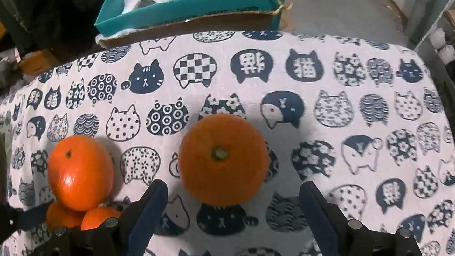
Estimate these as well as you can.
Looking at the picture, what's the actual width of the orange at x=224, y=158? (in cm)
roughly 5.7 cm
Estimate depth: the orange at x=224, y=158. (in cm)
roughly 10.8 cm
